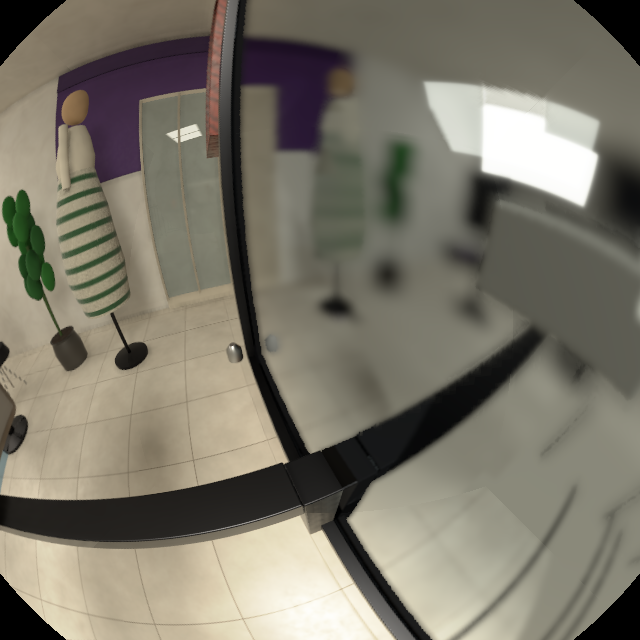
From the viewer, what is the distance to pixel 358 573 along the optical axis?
209 mm

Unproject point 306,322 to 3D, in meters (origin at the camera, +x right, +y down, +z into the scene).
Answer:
(-0.009, 0.002, 0.168)

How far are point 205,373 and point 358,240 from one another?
1.85 meters

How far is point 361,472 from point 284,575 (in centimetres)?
112.0

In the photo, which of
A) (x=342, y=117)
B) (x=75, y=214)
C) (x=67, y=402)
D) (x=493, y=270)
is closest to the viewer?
(x=493, y=270)

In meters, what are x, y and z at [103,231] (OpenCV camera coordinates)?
(-1.450, -0.593, 1.119)

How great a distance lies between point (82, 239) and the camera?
0.99m

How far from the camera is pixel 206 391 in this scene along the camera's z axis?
152.4 cm

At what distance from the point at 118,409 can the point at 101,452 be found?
37.4 cm

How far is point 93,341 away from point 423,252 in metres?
3.11

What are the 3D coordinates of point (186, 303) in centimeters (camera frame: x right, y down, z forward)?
(-150.4, -18.6, 249.0)

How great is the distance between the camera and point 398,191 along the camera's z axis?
0.06 meters

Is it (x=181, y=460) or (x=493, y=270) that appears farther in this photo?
(x=181, y=460)

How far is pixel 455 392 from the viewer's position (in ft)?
0.20

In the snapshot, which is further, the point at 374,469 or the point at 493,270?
the point at 374,469

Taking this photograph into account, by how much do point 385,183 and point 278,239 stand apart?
13.1cm

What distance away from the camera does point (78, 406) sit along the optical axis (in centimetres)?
119.8

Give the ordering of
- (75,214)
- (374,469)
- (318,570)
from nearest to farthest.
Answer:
(374,469)
(318,570)
(75,214)

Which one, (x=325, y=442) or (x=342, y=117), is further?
(x=325, y=442)

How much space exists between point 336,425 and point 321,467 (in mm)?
84

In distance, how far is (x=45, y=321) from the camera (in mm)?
1642

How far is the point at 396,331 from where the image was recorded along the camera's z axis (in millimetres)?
82

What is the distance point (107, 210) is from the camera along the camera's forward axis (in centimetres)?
113.5
